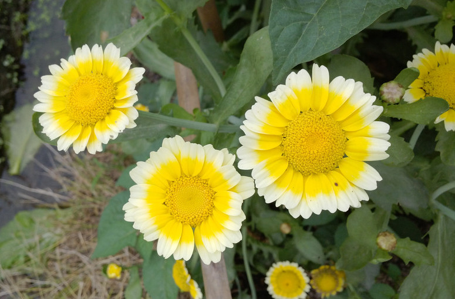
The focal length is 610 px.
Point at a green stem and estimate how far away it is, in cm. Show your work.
Location: (404, 23)
Edge pixels: (368, 28), (438, 19)
Size in the image = sqrt((438 - 368)**2 + (28 - 19)**2) = 71 px
True size ~ 3.6 cm
Depth = focal length * true size / size in the image = 610 * 3.6 / 71 = 30.9 cm
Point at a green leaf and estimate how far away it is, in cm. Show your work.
Location: (246, 76)
Edge pixels: (219, 123), (267, 31)
Size in the image = sqrt((267 - 219)**2 + (123 - 31)**2) = 104 px
True size ~ 4.6 cm
Depth = focal length * true size / size in the image = 610 * 4.6 / 104 = 27.0 cm
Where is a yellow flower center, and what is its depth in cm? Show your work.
Location: (313, 143)
Edge pixels: (286, 127), (341, 158)
Size in the image = sqrt((341 - 286)**2 + (158 - 127)**2) = 63 px
True size ~ 2.4 cm
Depth = focal length * true size / size in the image = 610 * 2.4 / 63 = 23.2 cm
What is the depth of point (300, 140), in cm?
23.1
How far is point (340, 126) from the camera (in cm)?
23.5
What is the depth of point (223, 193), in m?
0.24
